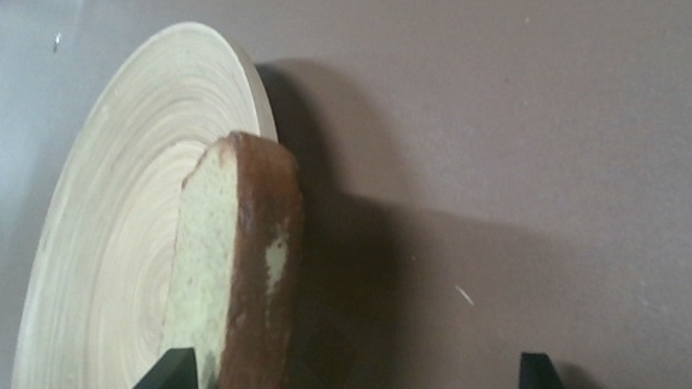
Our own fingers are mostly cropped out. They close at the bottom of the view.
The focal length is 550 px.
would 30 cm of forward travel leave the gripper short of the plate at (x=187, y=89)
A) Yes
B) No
B

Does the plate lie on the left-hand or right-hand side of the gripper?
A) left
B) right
A

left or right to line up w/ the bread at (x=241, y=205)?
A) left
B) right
A

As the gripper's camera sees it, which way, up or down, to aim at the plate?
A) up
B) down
A

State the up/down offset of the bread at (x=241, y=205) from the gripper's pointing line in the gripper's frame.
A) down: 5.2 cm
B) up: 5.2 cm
B

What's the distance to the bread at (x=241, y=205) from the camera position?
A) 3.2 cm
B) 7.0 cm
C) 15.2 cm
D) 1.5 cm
C

